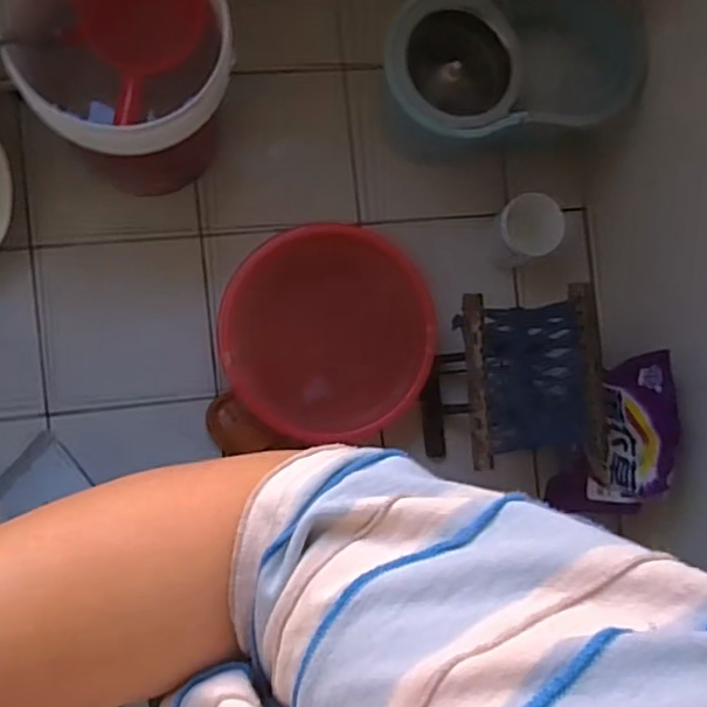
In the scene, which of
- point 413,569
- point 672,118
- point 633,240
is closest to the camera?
point 413,569

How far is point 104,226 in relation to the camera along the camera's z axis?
4.191ft

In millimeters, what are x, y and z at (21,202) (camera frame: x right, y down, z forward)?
(-598, -269, 1234)

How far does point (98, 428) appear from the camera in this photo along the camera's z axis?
1287 millimetres

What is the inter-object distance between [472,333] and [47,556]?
928 millimetres

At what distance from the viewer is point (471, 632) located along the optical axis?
16.8 centimetres

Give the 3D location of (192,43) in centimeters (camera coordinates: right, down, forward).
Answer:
(-24.2, -45.9, 104.0)

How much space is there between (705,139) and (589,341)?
387 millimetres

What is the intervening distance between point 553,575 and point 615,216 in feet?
4.241

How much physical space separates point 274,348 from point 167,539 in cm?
97.5

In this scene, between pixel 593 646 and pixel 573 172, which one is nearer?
pixel 593 646

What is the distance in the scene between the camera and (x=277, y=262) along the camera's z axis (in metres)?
1.159

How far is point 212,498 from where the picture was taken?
0.231m

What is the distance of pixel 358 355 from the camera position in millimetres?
1231

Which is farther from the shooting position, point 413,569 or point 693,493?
point 693,493

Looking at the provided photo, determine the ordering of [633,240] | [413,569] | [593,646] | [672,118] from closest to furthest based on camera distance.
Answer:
[593,646] → [413,569] → [672,118] → [633,240]

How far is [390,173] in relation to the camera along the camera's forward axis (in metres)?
1.382

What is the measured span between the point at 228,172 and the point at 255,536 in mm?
1165

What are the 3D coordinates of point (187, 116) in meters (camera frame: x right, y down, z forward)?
(-0.243, -0.343, 1.012)

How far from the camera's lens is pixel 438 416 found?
1353mm

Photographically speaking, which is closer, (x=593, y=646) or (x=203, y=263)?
(x=593, y=646)

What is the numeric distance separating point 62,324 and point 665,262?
1104 millimetres

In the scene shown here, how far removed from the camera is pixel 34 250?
4.091ft
